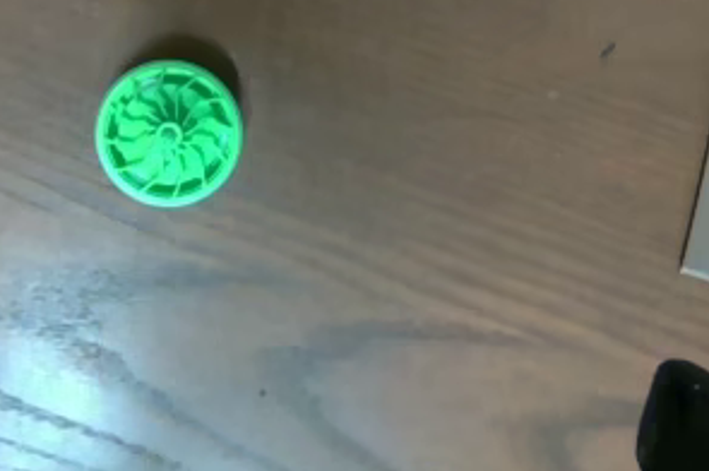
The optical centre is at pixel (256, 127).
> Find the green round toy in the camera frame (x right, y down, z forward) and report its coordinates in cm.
(-3.1, -0.4, 27.6)
